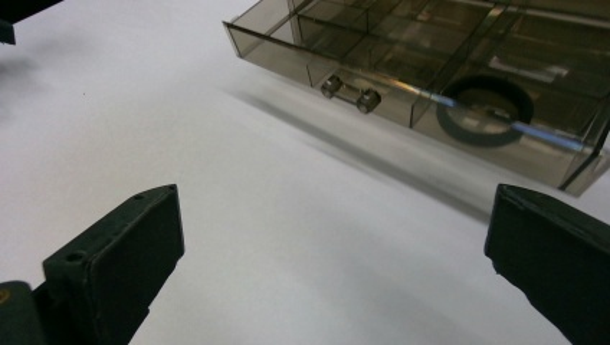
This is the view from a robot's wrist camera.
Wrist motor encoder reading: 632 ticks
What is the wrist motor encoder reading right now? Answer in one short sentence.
The wrist motor encoder reads 632 ticks.
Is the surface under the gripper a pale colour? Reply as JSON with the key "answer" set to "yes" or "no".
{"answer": "yes"}
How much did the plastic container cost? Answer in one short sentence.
The photo doesn't show what it cost, so I can't tell.
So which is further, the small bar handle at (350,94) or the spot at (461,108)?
The small bar handle.
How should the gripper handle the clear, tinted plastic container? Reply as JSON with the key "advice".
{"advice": "Grip it gently and move it slowly, since thin plastic walls can crack or slip if squeezed too hard."}
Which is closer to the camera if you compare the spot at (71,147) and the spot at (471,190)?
The spot at (471,190).
